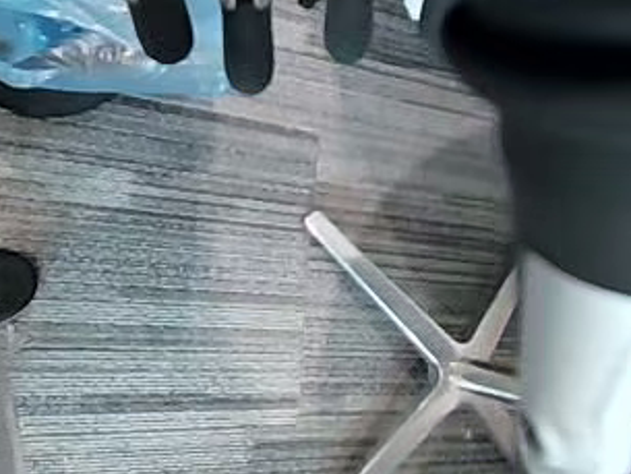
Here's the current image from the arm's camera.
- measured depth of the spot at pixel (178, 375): 58cm.
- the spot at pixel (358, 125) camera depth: 67cm.
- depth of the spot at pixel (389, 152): 69cm.
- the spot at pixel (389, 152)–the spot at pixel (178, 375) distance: 32cm.
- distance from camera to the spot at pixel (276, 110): 63cm.
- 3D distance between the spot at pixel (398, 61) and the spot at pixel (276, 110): 17cm.
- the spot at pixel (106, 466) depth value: 55cm.
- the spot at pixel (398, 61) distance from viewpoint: 70cm.
